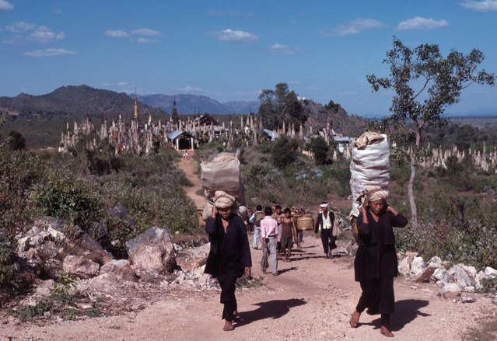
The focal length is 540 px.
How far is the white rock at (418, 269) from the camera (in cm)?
874.2
